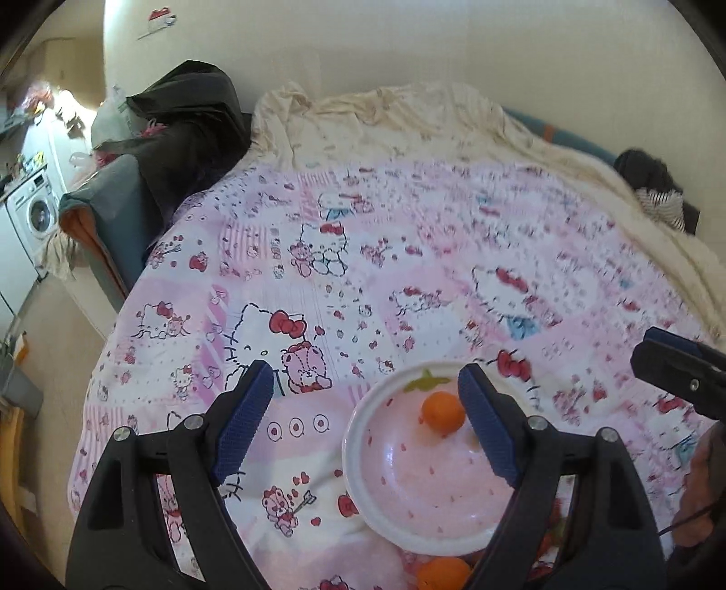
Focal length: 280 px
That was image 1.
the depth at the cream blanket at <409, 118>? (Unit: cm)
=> 107.9
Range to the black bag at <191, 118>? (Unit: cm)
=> 68.8
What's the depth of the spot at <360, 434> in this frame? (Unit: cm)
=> 22.9
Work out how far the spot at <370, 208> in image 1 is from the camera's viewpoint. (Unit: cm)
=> 52.1
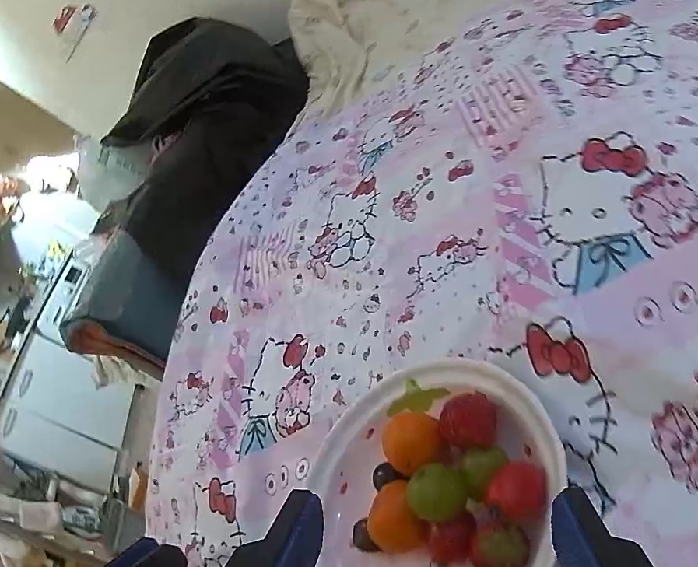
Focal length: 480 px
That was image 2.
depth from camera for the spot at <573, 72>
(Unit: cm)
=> 38.4
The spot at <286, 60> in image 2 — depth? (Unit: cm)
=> 120.3
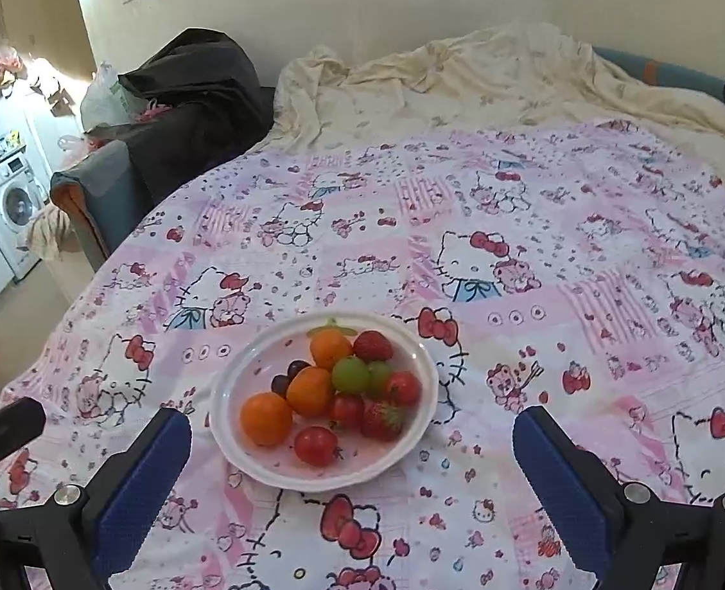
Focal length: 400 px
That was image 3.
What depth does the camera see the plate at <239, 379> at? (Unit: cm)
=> 36.0
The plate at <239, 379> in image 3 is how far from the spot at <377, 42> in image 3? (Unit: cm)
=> 154.7
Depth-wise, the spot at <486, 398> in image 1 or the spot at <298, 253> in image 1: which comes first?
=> spot at <486, 398> in image 1
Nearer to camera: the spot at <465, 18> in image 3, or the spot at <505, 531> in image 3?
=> spot at <505, 531> in image 3
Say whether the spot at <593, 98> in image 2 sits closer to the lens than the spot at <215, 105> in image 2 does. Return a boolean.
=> True
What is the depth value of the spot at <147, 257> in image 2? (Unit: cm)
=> 69.5
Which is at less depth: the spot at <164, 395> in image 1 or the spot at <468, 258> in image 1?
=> spot at <164, 395> in image 1
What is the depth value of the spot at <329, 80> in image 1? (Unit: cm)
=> 112.7
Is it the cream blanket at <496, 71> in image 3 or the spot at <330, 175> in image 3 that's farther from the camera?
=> cream blanket at <496, 71> in image 3
